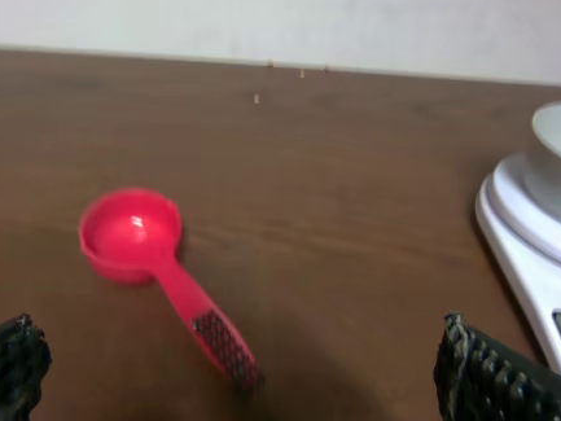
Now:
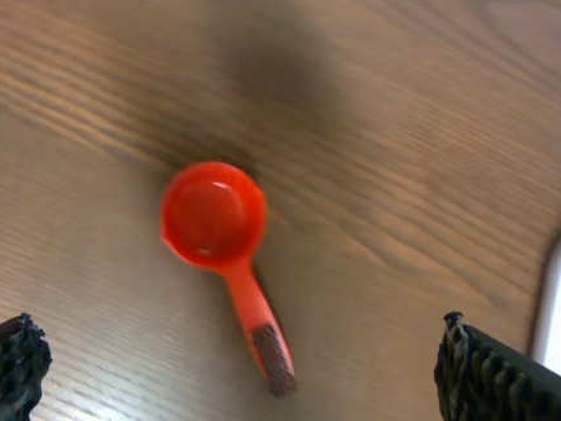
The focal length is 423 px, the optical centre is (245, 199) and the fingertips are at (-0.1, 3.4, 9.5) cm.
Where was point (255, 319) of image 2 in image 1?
[196, 308]
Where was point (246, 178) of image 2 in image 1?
[159, 196]
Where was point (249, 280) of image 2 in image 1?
[181, 273]
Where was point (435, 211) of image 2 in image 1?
[351, 213]
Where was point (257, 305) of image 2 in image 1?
[195, 294]
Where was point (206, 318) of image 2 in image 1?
[146, 331]
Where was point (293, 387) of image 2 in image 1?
[258, 378]
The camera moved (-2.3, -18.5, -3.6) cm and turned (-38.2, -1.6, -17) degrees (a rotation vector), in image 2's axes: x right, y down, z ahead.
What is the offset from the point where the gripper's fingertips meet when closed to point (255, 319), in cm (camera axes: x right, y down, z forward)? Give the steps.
Match in image 1: (196, 308)
Lens distortion: small
Without the rotation = (196, 308) rotated by (38.2, 1.6, 17) degrees = (219, -2)
Shift in y = -2 - 319 = -321 px
Pixels from centre = -2 - 199 = -201 px
Depth = (focal length * move down - pixels from centre * move ahead) / shift = (423 * (-18.5) - (-201) * (-3.6)) / (-321) = (-7825.5 - 723.6) / (-321) = -8549.1 / (-321) = 26.6 cm
Right of the camera = (x - centre x) * depth / focal length = (255 - 245) * 26.6 / 423 = 0.6 cm
Down from the camera = (y - centre y) * depth / focal length = (319 - 199) * 26.6 / 423 = 7.5 cm
From the fingertips = (right, down, depth) - fingertips = (0.6, 7.5, 26.6) - (-0.1, 3.4, 9.5) = (0.7, 4.1, 17.1) cm
If I closed now, would that point be between the fingertips? no
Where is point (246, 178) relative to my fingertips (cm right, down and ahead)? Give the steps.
Match in image 1: (159, 196)
Lens distortion: small
Without the rotation = (159, 196) rotated by (38.2, 1.6, 17) degrees = (205, -168)
Shift in y = -168 - 178 = -346 px
Pixels from centre = -168 - 199 = -367 px
Depth = (focal length * move down - pixels from centre * move ahead) / shift = (423 * (-18.5) - (-367) * (-3.6)) / (-346) = (-7825.5 - 1321.2) / (-346) = -9146.7 / (-346) = 26.4 cm
Right of the camera = (x - centre x) * depth / focal length = (246 - 245) * 26.4 / 423 = 0.1 cm
Down from the camera = (y - centre y) * depth / focal length = (178 - 199) * 26.4 / 423 = -1.3 cm
From the fingertips = (right, down, depth) - fingertips = (0.1, -1.3, 26.4) - (-0.1, 3.4, 9.5) = (0.2, -4.7, 16.9) cm
If I closed now, would that point be between the fingertips? no
